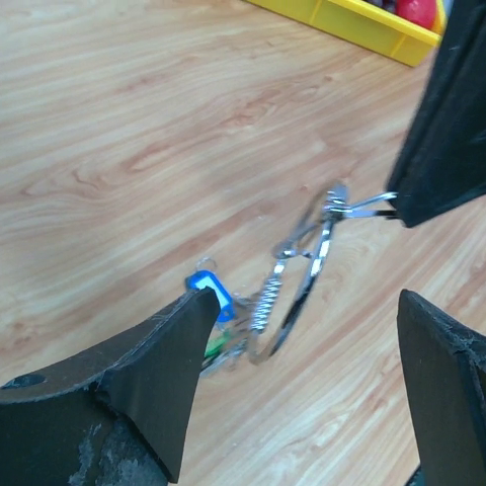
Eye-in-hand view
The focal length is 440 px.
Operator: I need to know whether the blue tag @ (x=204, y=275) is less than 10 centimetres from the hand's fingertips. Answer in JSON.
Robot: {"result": false}
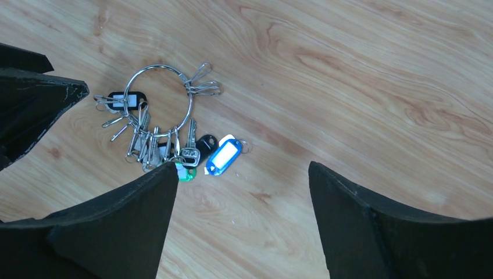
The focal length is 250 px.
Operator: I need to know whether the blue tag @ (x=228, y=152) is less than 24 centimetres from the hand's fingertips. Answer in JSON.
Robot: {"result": true}
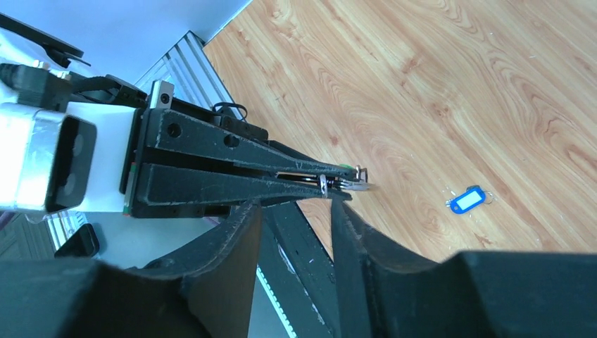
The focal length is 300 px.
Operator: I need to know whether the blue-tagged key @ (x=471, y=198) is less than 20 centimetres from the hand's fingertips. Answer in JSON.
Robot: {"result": false}
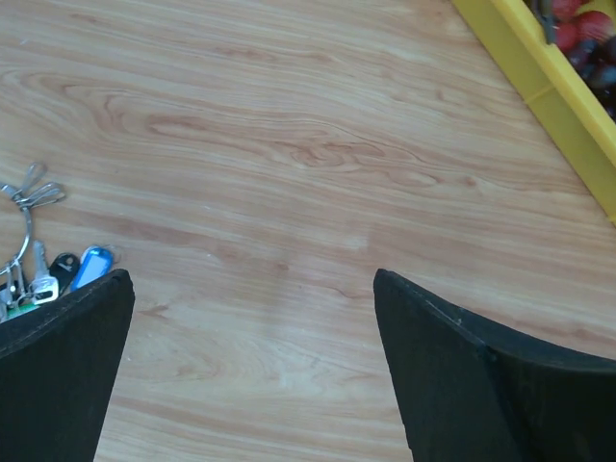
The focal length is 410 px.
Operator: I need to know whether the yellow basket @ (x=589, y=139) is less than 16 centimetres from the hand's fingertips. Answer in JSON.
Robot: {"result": false}
